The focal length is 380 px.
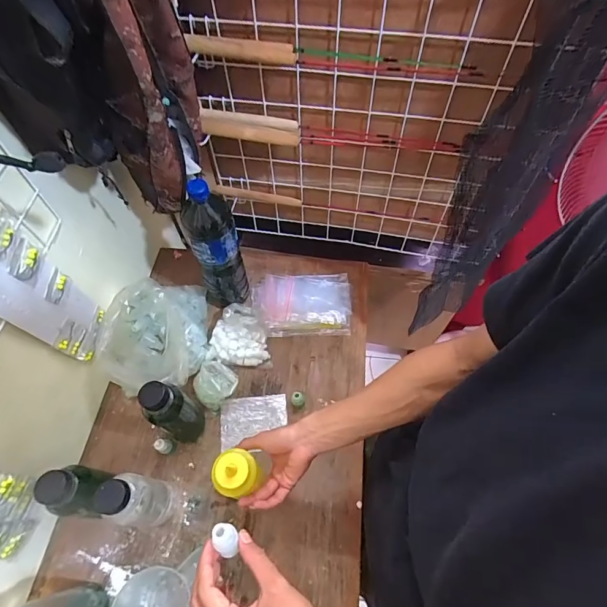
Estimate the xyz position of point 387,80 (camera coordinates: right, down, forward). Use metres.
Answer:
(0.127, -0.340, 0.577)

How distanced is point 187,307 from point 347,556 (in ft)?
1.699

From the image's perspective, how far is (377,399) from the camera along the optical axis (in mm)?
474

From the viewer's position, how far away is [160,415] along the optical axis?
550mm

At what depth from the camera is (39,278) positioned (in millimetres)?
509

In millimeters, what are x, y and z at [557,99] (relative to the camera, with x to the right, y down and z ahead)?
(360, -289, 538)

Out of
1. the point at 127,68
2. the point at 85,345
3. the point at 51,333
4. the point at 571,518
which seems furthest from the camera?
the point at 85,345

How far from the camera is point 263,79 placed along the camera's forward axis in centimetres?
59.9

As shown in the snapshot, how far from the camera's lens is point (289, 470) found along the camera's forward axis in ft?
1.711

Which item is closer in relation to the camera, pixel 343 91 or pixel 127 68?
pixel 127 68

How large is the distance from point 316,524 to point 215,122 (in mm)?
677

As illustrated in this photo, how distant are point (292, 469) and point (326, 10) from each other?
0.629 metres

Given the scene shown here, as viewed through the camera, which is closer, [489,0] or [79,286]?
[489,0]

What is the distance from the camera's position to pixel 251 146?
2.330ft

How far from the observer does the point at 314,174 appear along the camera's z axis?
2.459 feet

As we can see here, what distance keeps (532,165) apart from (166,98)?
58.2 centimetres

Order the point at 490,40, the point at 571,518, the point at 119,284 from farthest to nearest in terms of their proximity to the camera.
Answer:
the point at 119,284 > the point at 490,40 > the point at 571,518

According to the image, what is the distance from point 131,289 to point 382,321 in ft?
2.696

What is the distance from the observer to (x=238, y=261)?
72.3 centimetres

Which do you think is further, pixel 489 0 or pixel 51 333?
pixel 51 333

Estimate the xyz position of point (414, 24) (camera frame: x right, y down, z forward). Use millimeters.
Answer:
(156, -393, 535)

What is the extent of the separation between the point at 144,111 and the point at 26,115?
14.6 cm

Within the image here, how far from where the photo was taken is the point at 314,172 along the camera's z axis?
746 millimetres
